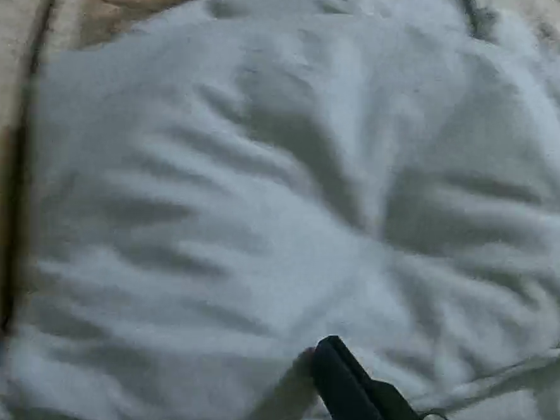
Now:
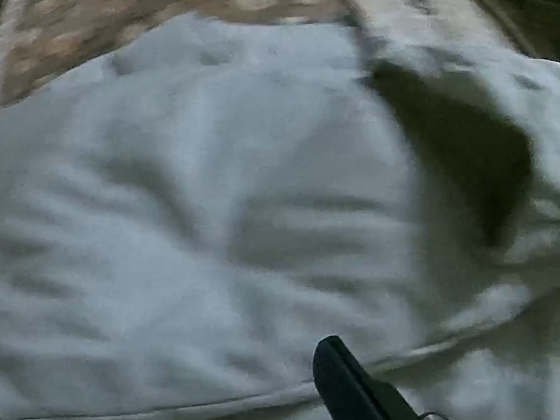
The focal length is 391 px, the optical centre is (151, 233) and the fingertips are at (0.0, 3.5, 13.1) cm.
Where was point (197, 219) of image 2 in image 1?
[355, 191]
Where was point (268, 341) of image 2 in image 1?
[431, 337]
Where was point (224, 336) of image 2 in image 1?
[387, 331]
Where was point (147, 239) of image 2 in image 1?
[301, 210]
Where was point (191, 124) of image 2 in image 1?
[342, 77]
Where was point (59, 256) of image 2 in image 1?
[195, 222]
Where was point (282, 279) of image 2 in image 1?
[442, 266]
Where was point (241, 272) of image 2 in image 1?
[401, 256]
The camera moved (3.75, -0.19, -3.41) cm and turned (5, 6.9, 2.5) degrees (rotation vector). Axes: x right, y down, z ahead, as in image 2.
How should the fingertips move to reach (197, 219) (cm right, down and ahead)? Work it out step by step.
Same point in image 1: (355, 191)
Lens distortion: too large to triangulate
Depth by eye: about 17.1 cm
Right of the camera = (x - centre x) * depth / focal length = (197 - 151) * 17.1 / 391 = 2.0 cm
Down from the camera = (y - centre y) * depth / focal length = (219 - 233) * 17.1 / 391 = -0.6 cm
From the fingertips = (right, down, depth) - fingertips = (2.0, -0.6, 17.1) - (0.0, 3.5, 13.1) = (2.0, -4.1, 4.0) cm
Would the fingertips close on that exact spot? no
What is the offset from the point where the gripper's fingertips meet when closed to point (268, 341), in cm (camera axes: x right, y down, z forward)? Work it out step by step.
Same point in image 1: (431, 337)
Lens distortion: too large to triangulate
Depth by eye: about 14.9 cm
Right of the camera: about 4.7 cm
Down from the camera: about 4.3 cm
From the fingertips = (right, down, depth) - fingertips = (4.7, 4.3, 14.9) - (0.0, 3.5, 13.1) = (4.7, 0.8, 1.8) cm
Would the fingertips close on that exact spot? no
